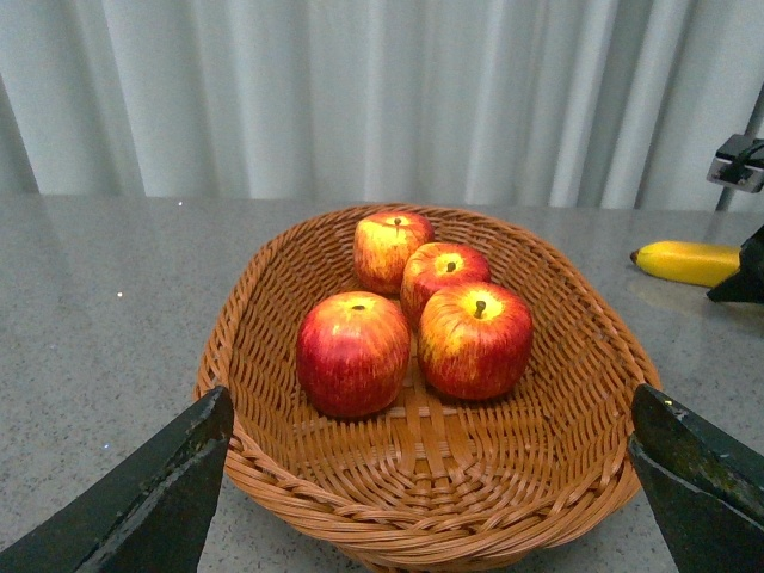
Prompt: Can you tell whether the apples is broader than 4 centimetres?
Response: yes

Prompt: Distance from the apples at column 474, row 339 to the apple basket at column 429, row 527 (centimeters)?
Response: approx. 12.2 centimetres

Prompt: which one closer to camera, the apple basket or the apples?
Response: the apple basket

